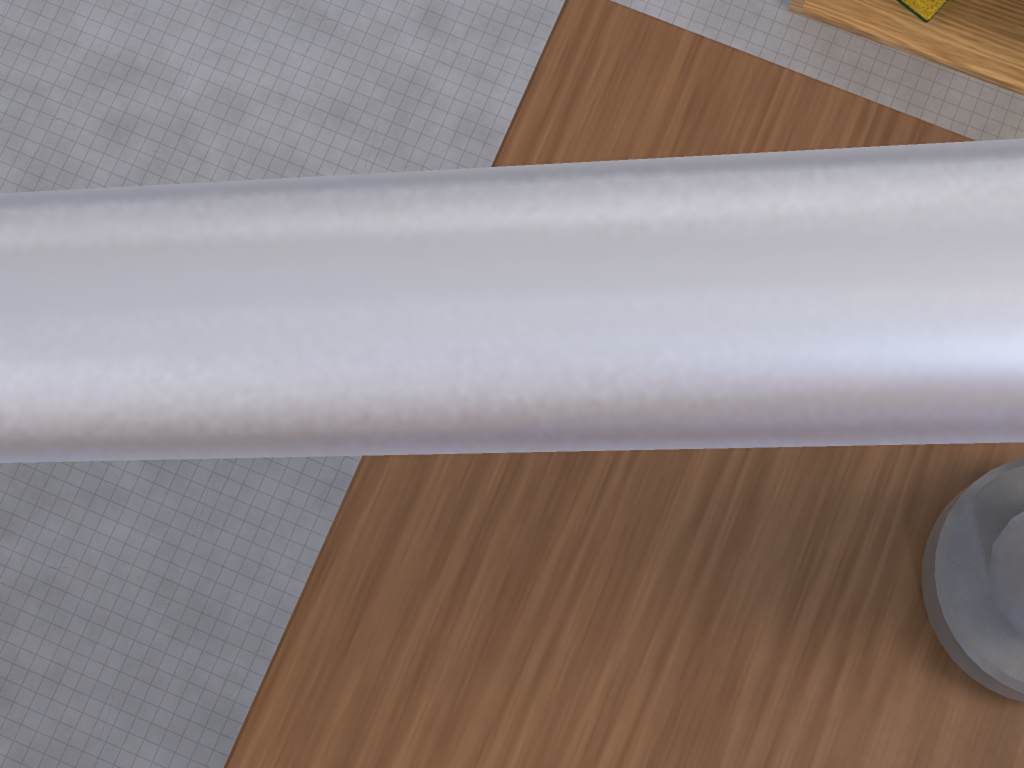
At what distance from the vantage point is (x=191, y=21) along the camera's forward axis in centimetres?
187.8

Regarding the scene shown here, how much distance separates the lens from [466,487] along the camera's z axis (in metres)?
0.868

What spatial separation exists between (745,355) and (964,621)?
19.09 inches

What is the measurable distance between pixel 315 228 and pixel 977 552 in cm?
51.4

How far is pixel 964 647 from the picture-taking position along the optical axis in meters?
0.820

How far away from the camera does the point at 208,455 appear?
42.3 cm

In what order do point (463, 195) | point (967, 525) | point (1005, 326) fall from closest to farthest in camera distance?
point (1005, 326)
point (463, 195)
point (967, 525)

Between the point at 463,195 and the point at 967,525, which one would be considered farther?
the point at 967,525

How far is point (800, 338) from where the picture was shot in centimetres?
37.3

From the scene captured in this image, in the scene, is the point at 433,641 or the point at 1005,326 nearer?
the point at 1005,326

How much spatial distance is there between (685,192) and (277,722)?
1.704 feet

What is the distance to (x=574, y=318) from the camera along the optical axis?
38.1 centimetres

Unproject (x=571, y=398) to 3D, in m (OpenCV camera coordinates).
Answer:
(0.013, 0.003, 0.389)

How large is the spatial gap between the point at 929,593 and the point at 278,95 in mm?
1180

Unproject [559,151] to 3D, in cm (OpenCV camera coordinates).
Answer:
(2.4, -11.9, 91.0)

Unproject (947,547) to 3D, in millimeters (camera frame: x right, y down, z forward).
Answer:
(203, 76, 828)

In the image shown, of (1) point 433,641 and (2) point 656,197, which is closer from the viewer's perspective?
(2) point 656,197

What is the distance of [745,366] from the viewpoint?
37.7 centimetres

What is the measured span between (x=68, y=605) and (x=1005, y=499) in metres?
1.127

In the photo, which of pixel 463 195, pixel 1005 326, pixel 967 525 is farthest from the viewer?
pixel 967 525

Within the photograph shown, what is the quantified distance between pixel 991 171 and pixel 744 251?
0.054m

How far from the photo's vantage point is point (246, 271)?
398 millimetres

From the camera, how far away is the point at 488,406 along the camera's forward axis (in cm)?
39.4
